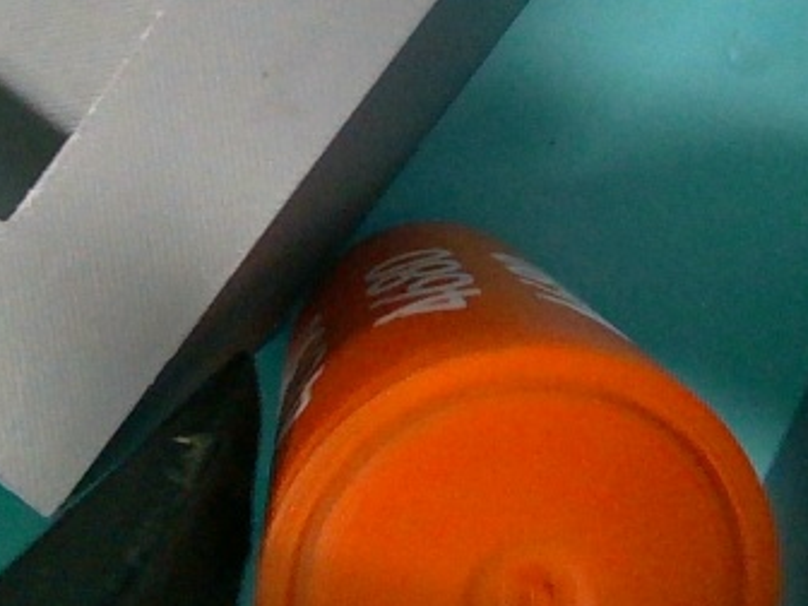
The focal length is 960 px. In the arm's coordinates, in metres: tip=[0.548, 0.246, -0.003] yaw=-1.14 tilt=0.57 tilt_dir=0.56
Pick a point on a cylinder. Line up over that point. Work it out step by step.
Cylinder: pixel (508, 498)
Going straight down, the gripper lands at: (524, 378)
Gap right in the image ≈ -0.001 m
Gap up in the image ≈ -0.004 m
Image right, in the arm's axes = (cos(yaw), sin(yaw)) = (cos(-1.14), sin(-1.14)) = (0.418, -0.909)
Image up, in the arm's axes = (-sin(yaw), cos(yaw)) = (0.909, 0.418)
Move = gap right × image right + gap up × image up = -0.001 × (0.418, -0.909) + (-0.004) × (0.909, 0.418) = (-0.004, -0.001) m
Goal = tip + move = (0.548, 0.246) + (-0.004, -0.001) = (0.544, 0.245) m
Length of the move = √((-0.004)² + (-0.001)²) = 0.004 m
Lined up before moving (within 0.02 m)? 0.004 < 0.02, so yes
